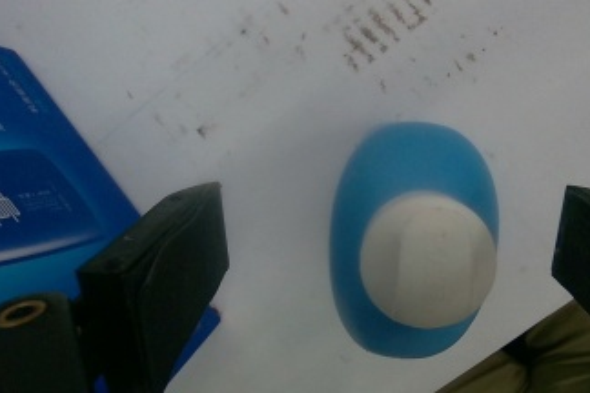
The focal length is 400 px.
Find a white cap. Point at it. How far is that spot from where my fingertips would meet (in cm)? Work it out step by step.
Where the fingertips would meet: pixel (383, 201), depth ≈ 11.4 cm
White cap: pixel (428, 251), depth ≈ 8.9 cm
Ahead = object depth - fingertip depth = 8.9 - 11.4 = -2.5 cm
Right of the fingertips ≈ 0.8 cm
Down from the fingertips ≈ 1.0 cm
Straight-line distance = √(ahead² + right² + down²) = √((-2.5)² + 0.8² + 1.0²) = 2.8 cm
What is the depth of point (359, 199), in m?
0.112
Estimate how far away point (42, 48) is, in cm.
28.0
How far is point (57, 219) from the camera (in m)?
0.219
